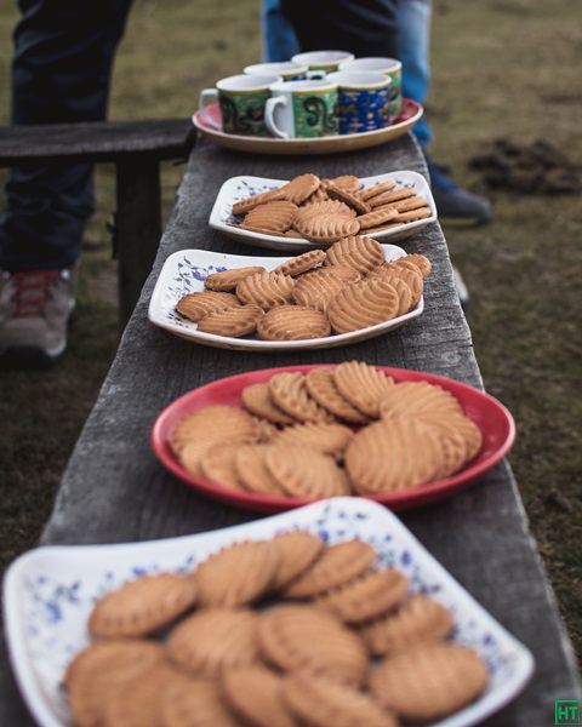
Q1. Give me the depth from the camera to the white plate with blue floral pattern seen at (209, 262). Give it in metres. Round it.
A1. 1.17 m

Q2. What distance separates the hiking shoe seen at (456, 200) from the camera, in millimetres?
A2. 2205 mm

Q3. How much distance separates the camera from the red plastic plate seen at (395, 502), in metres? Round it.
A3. 0.88 m

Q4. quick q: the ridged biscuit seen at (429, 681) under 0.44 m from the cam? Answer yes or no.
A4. no

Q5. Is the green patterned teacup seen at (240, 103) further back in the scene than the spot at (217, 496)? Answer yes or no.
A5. yes

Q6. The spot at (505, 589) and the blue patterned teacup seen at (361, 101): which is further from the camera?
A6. the blue patterned teacup seen at (361, 101)

